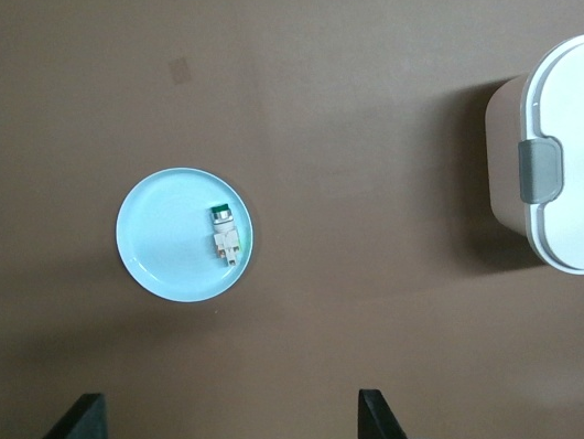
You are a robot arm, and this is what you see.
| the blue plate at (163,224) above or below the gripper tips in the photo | above |
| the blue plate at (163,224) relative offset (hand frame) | 12.4 centimetres left, then 4.6 centimetres up, then 42.7 centimetres forward |
